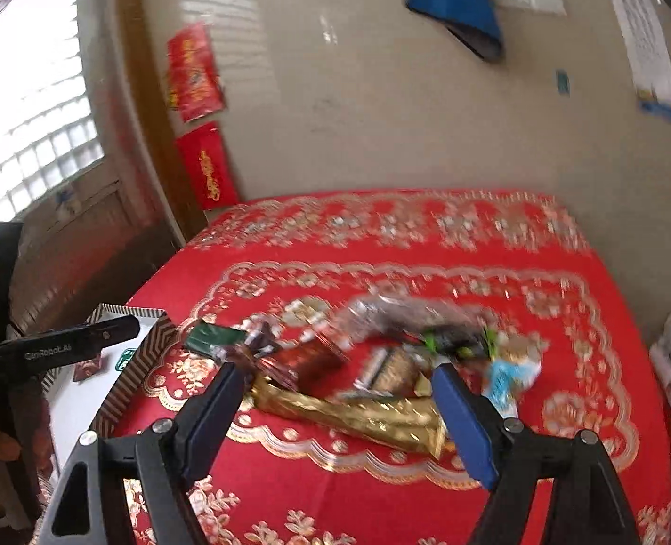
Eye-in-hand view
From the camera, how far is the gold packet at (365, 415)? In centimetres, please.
About 19.7 centimetres.
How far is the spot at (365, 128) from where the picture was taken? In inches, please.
23.0 inches or so.
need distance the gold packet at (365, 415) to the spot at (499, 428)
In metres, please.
0.145 metres or so.
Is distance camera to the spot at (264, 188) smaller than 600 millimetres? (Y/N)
N
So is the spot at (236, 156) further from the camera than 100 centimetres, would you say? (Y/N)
N
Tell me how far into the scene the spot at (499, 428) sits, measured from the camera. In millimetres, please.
Depth: 68 millimetres.
